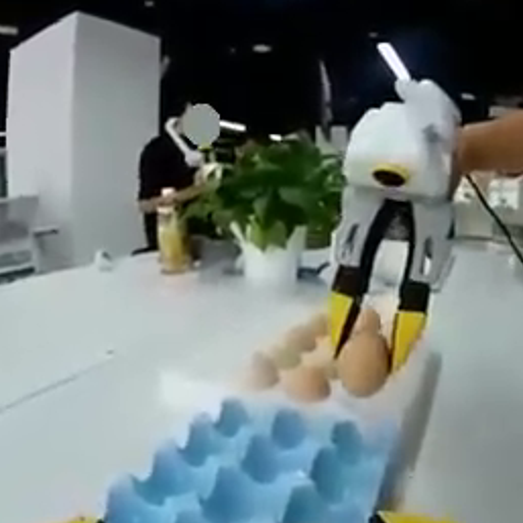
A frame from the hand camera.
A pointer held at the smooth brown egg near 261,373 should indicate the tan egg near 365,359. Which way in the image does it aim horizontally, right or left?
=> right
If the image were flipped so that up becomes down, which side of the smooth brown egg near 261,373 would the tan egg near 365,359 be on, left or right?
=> right
